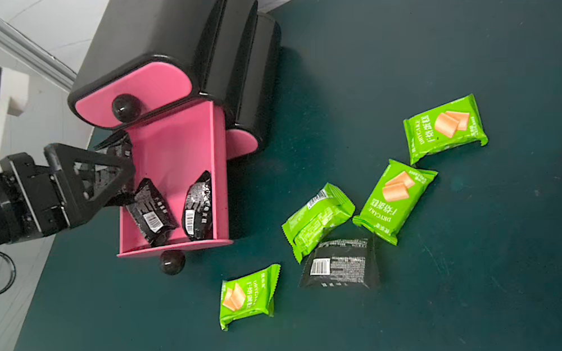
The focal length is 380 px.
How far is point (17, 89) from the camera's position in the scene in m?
0.365

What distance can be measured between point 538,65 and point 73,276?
714 mm

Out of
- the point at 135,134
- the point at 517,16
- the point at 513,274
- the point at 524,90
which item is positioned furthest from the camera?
the point at 135,134

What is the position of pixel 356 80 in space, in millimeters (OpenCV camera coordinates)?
(99, -113, 494)

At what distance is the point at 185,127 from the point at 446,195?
1.077 ft

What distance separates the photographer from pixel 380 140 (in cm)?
42.8

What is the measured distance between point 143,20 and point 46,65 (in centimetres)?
54.3

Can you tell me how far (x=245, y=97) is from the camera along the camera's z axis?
0.513 metres

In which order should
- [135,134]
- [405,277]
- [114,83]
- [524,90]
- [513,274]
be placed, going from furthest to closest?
[135,134] → [114,83] → [524,90] → [405,277] → [513,274]

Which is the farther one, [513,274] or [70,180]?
[70,180]

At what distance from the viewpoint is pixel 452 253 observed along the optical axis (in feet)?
1.072

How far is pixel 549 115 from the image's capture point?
0.337m

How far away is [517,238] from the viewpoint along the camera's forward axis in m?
0.304

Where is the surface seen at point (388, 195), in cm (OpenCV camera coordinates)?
(10.9, 1.9, 37.4)

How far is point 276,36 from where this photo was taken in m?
0.592

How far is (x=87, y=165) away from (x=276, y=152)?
8.91 inches

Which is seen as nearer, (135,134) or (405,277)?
(405,277)

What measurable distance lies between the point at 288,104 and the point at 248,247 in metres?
0.201

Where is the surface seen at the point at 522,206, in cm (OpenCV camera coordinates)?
(20.8, 2.5, 31.4)

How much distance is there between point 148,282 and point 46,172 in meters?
0.231

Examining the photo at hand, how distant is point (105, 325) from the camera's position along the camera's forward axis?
0.543 m

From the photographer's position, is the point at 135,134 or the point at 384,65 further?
the point at 135,134

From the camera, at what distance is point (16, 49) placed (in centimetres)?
83.7
